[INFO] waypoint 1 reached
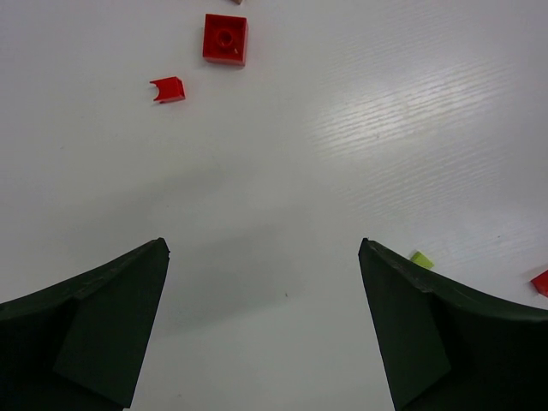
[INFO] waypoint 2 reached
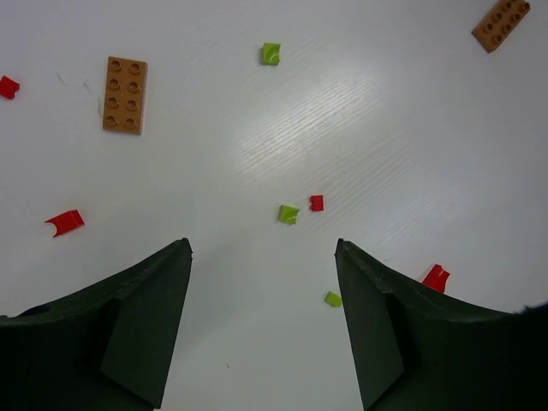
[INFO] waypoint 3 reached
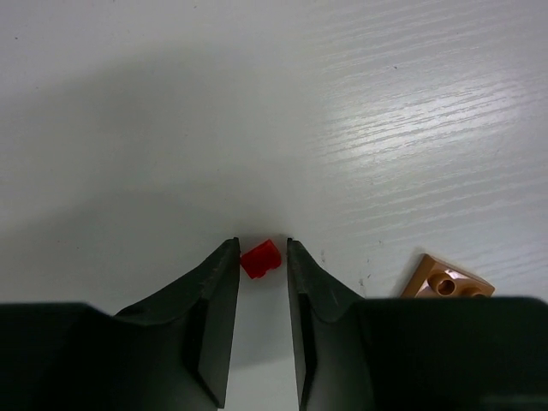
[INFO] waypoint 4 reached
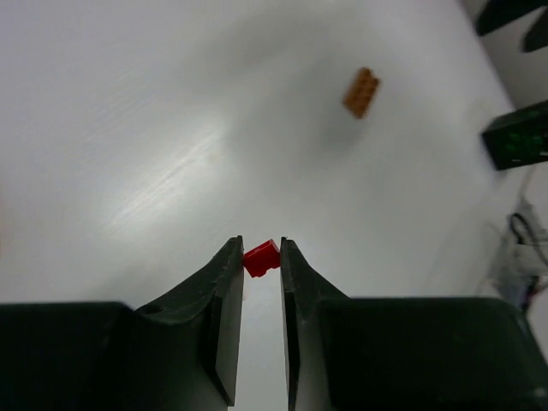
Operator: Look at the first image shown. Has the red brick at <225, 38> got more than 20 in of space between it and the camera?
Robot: no
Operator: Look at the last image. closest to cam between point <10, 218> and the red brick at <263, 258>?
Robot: Looks like the red brick at <263, 258>.
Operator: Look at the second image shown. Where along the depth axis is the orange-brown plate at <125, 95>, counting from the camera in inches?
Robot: I'd say 11.7 in.
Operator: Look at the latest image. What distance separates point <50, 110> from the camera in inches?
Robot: Estimated at 9.7 in.
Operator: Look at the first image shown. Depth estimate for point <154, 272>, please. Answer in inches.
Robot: 5.3 in from the camera.
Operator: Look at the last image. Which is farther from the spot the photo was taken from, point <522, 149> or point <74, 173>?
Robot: That would be point <522, 149>.
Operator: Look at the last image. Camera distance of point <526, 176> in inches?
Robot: 24.8 in.
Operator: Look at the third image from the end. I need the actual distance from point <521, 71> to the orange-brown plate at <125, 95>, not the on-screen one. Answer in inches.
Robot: The distance is about 16.6 in.
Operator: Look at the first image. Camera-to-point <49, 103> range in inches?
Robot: About 11.3 in from the camera.
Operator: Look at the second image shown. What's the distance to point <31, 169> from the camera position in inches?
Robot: The depth is 11.5 in.
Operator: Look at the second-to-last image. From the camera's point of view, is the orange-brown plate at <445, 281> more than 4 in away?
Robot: yes
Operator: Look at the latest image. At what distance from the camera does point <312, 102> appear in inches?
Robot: About 14.9 in.
